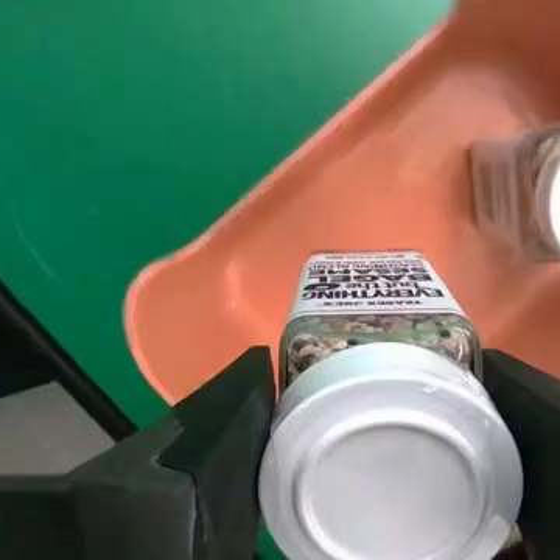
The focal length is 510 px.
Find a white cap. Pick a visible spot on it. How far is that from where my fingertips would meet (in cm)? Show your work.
Where the fingertips would meet: at (380, 369), depth ≈ 10.9 cm
White cap: at (391, 481), depth ≈ 8.0 cm
Forward = object depth − fingertip depth = 8.0 − 10.9 = -2.9 cm
Right of the fingertips ≈ -0.1 cm
Down from the fingertips ≈ 1.3 cm
Straight-line distance = √(forward² + right² + down²) = √((-2.9)² + (-0.1)² + 1.3²) = 3.2 cm
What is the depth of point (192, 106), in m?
0.246
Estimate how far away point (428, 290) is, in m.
0.120
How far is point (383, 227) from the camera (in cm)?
24.9
